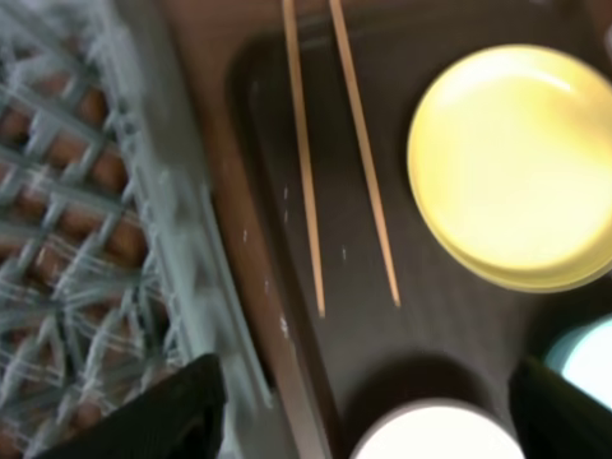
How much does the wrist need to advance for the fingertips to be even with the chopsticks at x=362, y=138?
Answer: Estimated 24.5 centimetres.
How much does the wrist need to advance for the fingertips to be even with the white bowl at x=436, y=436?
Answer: Estimated 12.1 centimetres.
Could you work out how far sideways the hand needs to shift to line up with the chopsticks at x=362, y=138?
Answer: For the chopsticks at x=362, y=138: 0.5 centimetres to the left.
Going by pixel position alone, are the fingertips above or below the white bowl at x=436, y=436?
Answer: In the picture, the fingertips are above the white bowl at x=436, y=436.
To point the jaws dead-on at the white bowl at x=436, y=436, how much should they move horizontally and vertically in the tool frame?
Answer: 4.7 centimetres to the right and 18.0 centimetres down in the gripper's frame.
